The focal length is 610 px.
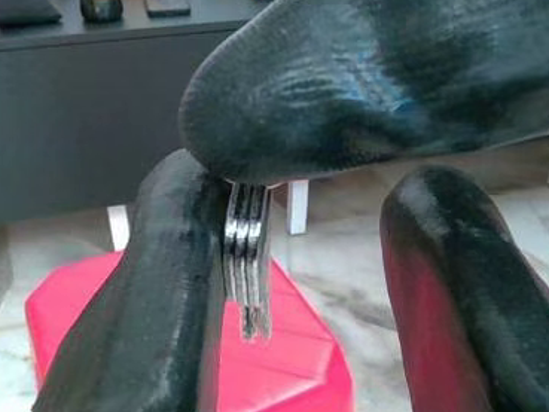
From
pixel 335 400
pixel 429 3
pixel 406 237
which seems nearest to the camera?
pixel 429 3

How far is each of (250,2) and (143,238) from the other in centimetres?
109.2

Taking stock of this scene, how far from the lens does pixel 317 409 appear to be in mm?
574

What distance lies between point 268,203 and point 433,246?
0.027m

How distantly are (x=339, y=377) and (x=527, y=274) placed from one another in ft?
1.772

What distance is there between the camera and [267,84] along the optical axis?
6.8 centimetres

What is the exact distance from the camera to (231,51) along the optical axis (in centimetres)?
7.2

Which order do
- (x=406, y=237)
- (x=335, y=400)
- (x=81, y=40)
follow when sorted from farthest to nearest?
(x=81, y=40), (x=335, y=400), (x=406, y=237)

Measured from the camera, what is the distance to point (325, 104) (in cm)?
6.8

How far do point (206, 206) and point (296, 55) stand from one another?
28mm

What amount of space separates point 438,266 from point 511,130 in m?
0.019

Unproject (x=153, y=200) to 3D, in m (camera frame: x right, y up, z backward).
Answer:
(-0.018, 0.001, -0.087)

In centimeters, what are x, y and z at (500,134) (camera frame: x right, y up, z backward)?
(2.8, 0.9, -7.4)

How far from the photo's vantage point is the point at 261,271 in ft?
0.305

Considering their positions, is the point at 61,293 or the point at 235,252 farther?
the point at 61,293

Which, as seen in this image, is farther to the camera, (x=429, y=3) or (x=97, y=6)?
(x=97, y=6)

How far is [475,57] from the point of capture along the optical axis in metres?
0.065

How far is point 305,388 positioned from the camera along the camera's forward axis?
0.560m

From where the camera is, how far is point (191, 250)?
0.079 meters

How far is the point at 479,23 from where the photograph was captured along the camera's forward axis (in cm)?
6.4

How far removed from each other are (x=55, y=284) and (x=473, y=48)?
2.153ft

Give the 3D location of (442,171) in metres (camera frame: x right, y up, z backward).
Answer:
(0.026, 0.005, -0.093)

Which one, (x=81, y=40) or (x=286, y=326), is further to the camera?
(x=81, y=40)
